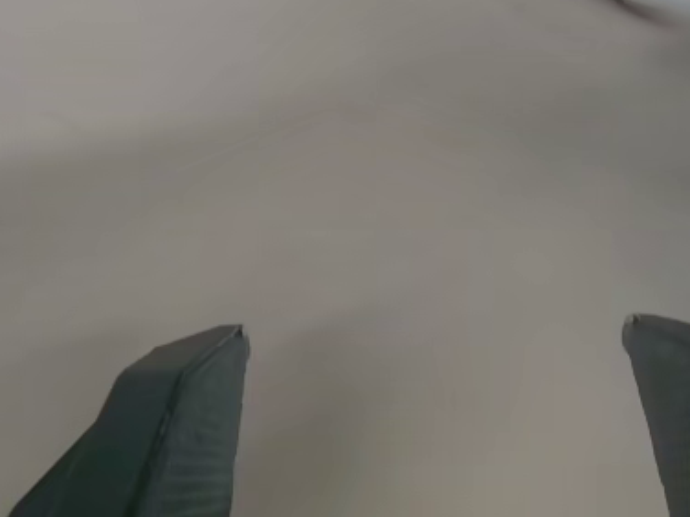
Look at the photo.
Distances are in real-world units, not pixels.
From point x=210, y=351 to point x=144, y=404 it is 15 mm.
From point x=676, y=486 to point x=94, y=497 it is 65 mm.
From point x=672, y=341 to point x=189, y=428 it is 58 mm.
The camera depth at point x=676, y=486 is 82 mm.
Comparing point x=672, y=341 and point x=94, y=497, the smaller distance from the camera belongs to point x=94, y=497.
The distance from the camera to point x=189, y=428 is 72 mm.
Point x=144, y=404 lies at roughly 71 mm from the camera.
